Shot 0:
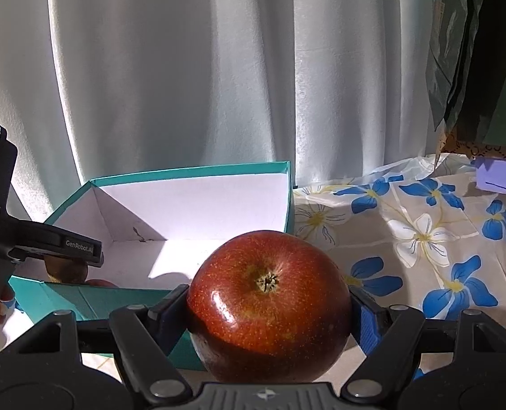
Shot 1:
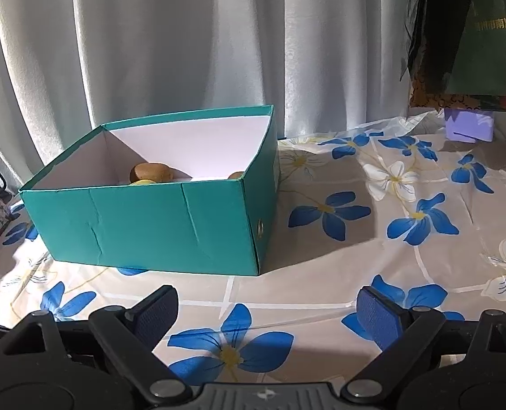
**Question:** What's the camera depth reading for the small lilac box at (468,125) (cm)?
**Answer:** Somewhere near 38.0 cm.

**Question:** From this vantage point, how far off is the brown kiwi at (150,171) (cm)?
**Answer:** The depth is 48.9 cm.

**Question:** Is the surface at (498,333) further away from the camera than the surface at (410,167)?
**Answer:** Nope.

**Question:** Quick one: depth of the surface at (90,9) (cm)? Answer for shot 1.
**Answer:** The camera is 40.8 cm from the surface at (90,9).

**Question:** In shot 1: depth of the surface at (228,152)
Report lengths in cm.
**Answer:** Approximately 48.5 cm.

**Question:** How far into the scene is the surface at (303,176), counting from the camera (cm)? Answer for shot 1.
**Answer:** Roughly 47.9 cm.

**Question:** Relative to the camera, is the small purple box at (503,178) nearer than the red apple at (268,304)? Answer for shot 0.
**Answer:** Nope.

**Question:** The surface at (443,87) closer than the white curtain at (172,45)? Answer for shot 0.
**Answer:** Yep.

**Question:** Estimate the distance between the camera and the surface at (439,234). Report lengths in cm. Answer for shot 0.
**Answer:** Around 38.6 cm.

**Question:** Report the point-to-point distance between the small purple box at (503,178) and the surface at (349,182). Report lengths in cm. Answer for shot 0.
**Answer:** Around 25.2 cm.

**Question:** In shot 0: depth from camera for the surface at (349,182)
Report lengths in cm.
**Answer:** That's 52.9 cm.

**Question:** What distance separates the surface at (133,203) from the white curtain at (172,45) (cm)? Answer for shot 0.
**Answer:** Close to 22.7 cm.

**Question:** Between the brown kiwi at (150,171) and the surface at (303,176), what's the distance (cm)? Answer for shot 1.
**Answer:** About 22.8 cm.

